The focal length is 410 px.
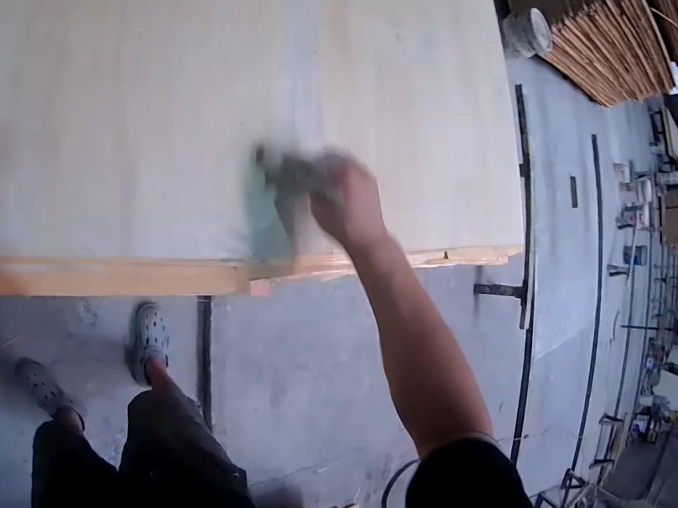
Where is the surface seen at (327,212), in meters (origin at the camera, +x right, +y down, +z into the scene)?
(-0.013, -0.049, 0.471)

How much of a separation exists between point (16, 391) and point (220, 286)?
3.302 ft

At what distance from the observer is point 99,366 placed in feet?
3.72

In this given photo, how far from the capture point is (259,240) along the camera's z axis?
509mm

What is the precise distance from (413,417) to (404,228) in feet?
1.08

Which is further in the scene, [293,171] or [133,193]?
[293,171]

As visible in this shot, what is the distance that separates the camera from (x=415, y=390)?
1.311 ft

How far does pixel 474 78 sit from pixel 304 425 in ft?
4.86

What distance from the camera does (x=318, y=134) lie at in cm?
55.5

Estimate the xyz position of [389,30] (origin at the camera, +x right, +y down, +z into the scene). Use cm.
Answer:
(9.0, -39.1, 63.5)

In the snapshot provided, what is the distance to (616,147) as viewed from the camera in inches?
163.52

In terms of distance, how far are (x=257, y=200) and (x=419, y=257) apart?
1.007 feet

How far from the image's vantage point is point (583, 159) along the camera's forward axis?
3.42m

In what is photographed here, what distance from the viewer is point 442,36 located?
724 millimetres

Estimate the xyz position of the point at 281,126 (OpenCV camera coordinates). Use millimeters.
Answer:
(-77, -169, 520)

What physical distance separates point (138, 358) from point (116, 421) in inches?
9.54

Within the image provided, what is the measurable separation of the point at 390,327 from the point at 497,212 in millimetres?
532

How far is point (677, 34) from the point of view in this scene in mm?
1951

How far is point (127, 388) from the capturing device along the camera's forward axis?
119.5cm
